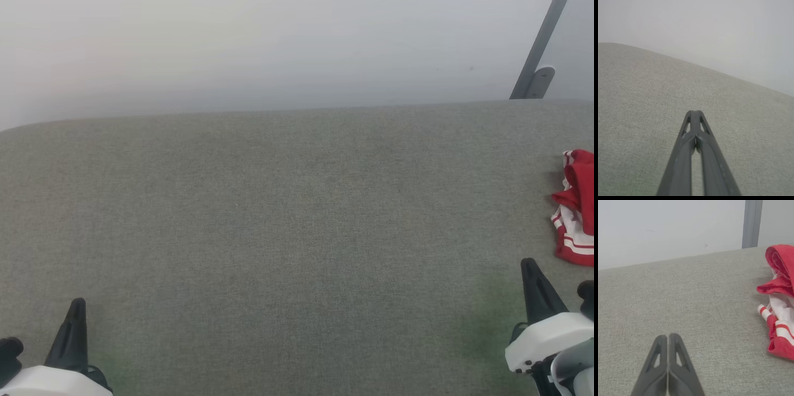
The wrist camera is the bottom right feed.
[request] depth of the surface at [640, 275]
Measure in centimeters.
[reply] 35.5
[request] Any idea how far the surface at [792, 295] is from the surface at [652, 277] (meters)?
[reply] 0.212
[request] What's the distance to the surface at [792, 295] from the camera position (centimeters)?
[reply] 23.2
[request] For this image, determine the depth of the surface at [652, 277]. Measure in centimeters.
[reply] 34.5
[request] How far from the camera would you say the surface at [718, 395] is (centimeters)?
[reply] 17.5
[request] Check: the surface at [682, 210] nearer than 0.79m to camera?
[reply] Yes.
